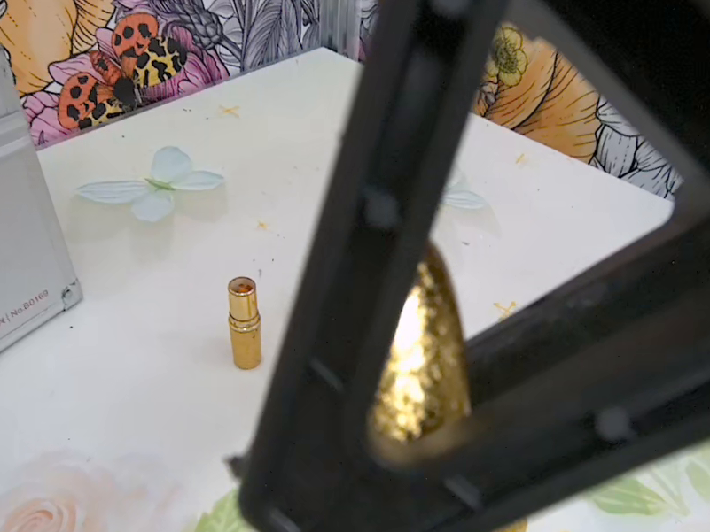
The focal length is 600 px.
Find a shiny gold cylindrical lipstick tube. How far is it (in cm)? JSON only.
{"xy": [241, 290], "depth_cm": 36.2}
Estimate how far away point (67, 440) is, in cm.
34.6
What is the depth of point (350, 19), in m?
0.806
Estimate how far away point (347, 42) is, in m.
0.828
